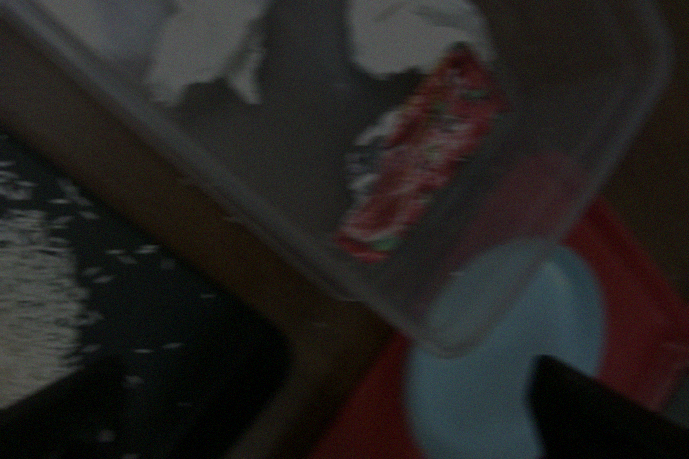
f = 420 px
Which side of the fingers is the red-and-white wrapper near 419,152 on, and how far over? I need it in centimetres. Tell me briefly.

5.2 cm to the right, more or less.

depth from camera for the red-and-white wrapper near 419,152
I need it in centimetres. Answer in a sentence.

It's roughly 24.3 cm from the lens.

